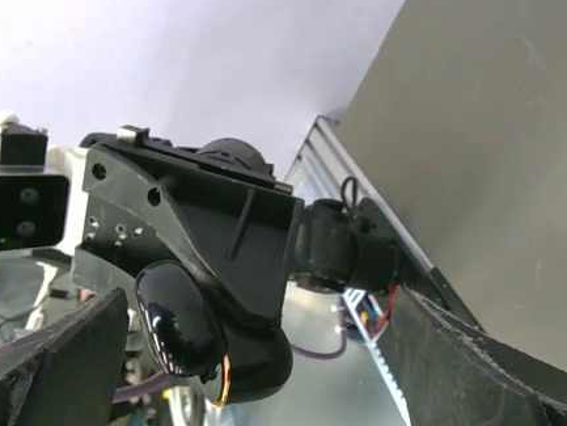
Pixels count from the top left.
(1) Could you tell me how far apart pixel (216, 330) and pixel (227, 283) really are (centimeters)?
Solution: Approx. 2.2 cm.
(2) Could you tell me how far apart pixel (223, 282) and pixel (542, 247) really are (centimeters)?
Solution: Approx. 34.5 cm.
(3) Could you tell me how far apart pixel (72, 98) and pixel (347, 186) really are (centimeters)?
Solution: Approx. 39.1 cm.
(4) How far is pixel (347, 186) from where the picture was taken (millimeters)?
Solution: Approx. 700 mm.
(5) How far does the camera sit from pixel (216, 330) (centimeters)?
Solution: Approx. 15.9 cm.
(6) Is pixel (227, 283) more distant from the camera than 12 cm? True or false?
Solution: True.
